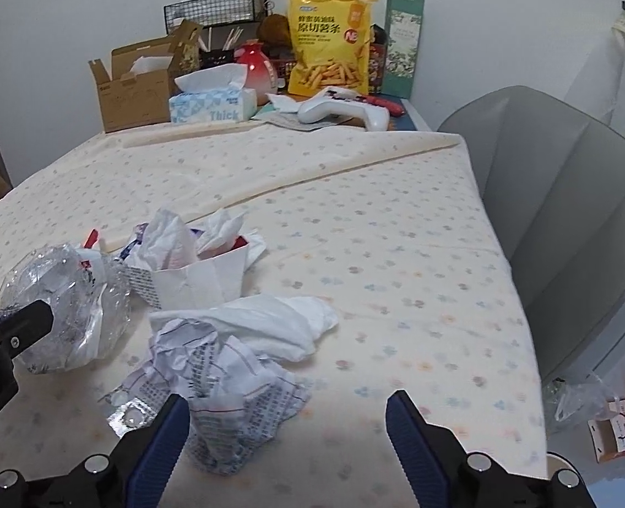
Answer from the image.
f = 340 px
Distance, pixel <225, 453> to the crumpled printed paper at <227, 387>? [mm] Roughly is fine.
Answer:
approx. 35 mm
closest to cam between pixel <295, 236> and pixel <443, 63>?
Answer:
pixel <295, 236>
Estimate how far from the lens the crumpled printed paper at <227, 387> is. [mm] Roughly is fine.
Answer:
approx. 127 mm
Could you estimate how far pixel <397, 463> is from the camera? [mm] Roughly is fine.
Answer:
approx. 146 mm
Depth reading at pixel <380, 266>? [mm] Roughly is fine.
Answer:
approx. 267 mm
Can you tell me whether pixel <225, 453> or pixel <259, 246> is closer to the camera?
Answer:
pixel <225, 453>
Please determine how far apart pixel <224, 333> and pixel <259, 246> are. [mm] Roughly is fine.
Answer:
approx. 122 mm
